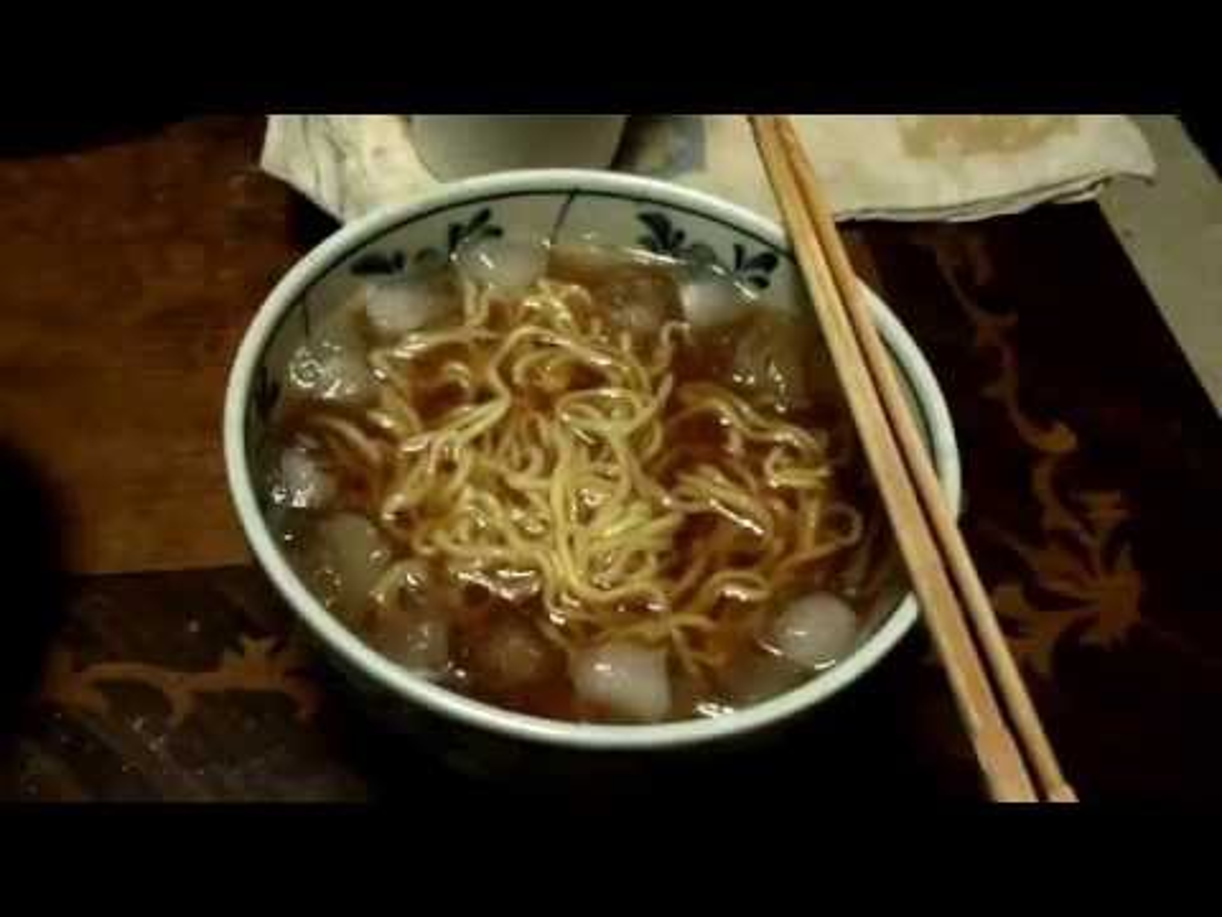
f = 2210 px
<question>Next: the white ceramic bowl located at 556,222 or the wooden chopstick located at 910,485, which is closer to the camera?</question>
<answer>The wooden chopstick</answer>
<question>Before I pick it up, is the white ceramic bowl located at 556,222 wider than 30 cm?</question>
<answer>No</answer>
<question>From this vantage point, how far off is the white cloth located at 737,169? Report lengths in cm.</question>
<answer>71.3 cm</answer>
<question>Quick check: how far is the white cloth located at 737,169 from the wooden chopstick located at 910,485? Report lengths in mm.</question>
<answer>201 mm</answer>
